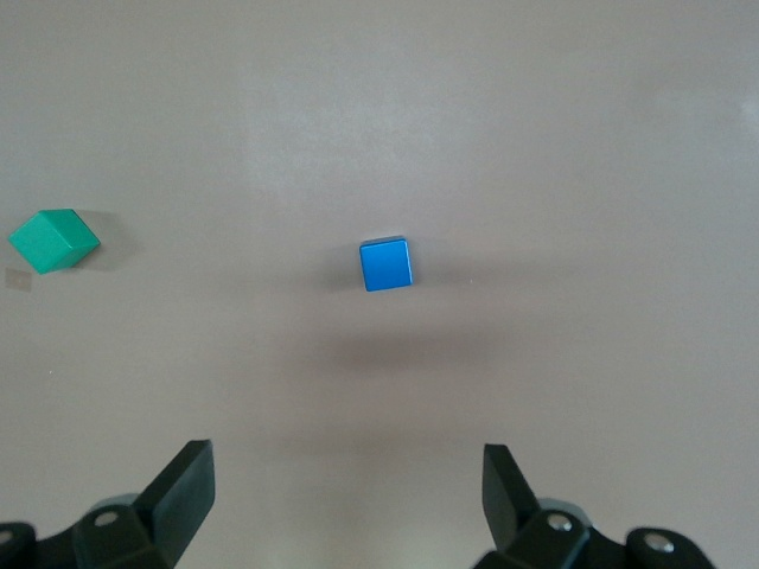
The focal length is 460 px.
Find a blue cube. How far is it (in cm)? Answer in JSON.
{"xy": [386, 260], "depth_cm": 47.8}
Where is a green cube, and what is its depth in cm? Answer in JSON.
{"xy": [53, 240], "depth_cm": 47.2}
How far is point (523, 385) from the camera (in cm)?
55.8
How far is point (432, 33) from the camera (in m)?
0.477
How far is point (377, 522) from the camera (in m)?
0.597
